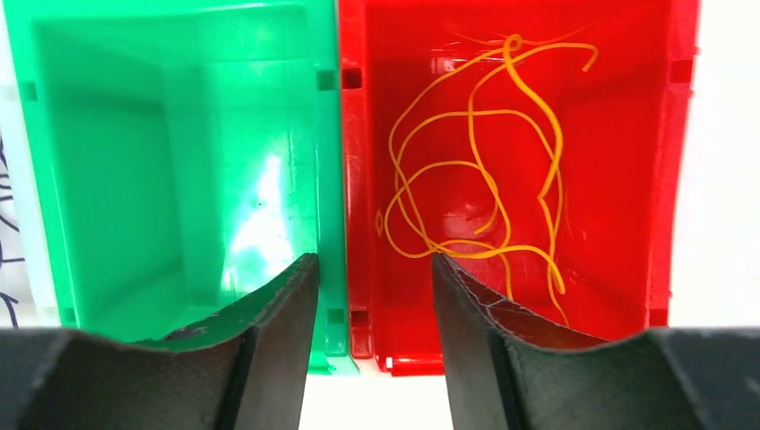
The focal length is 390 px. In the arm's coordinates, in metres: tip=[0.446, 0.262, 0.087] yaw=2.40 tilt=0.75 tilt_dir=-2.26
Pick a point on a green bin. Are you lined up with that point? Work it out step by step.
Green bin: at (177, 91)
Spot straight below the gripper: (373, 259)
Gap right in the picture ≈ -0.109 m
Gap up in the picture ≈ 0.074 m
Picture right, in the arm's axes = (cos(yaw), sin(yaw)) = (cos(2.40), sin(2.40)) = (-0.737, 0.675)
Picture up, in the arm's axes = (-sin(yaw), cos(yaw)) = (-0.675, -0.737)
Move = gap right × picture right + gap up × picture up = -0.109 × (-0.737, 0.675) + 0.074 × (-0.675, -0.737) = (0.030, -0.128) m
New position = tip + move = (0.446, 0.262) + (0.030, -0.128) = (0.476, 0.134) m
Distance to move = √(0.030² + (-0.128)²) = 0.131 m
Lined up (within 0.02 m)? 0.131 ≥ 0.02, so no
